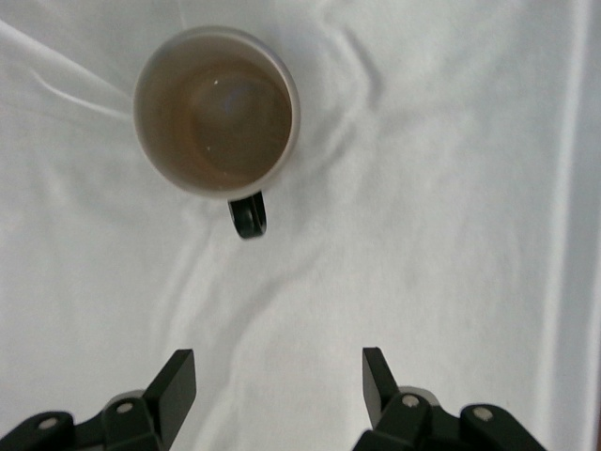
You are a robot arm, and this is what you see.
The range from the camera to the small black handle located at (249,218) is 25 cm.
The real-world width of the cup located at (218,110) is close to 10 cm.
